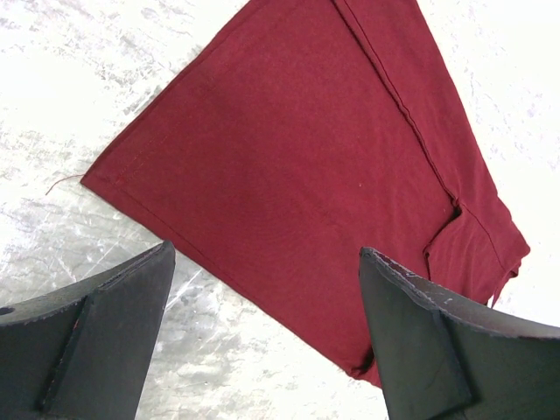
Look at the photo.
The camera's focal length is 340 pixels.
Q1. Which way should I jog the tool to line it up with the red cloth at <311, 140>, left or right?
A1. Right, that's it.

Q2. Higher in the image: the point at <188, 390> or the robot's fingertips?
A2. In the image, the robot's fingertips appear higher than the point at <188, 390>.

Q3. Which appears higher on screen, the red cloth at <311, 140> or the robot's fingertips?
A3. In the picture, the red cloth at <311, 140> appears higher than the robot's fingertips.

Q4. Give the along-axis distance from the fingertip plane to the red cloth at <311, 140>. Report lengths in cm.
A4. 18.5 cm along the approach axis.

